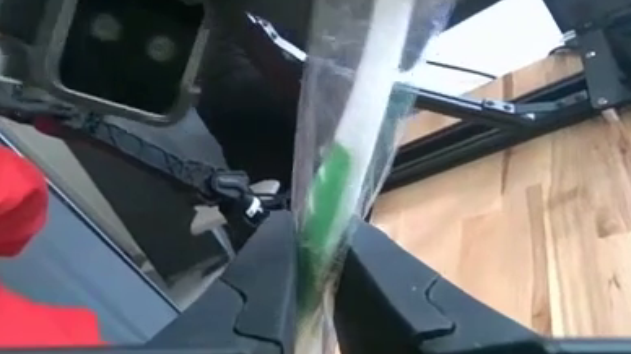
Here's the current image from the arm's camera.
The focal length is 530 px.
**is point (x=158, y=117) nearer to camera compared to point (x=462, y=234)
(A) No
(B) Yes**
B

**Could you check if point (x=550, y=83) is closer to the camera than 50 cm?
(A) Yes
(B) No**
B

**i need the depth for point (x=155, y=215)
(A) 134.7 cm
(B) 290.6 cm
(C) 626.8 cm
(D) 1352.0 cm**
B

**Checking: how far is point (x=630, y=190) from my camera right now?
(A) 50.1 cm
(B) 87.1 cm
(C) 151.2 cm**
A

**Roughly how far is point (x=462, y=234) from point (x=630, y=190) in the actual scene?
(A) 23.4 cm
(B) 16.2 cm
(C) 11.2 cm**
B

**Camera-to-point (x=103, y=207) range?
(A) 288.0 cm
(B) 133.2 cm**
A

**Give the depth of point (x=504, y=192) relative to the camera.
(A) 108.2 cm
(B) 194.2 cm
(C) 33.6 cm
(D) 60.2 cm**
D

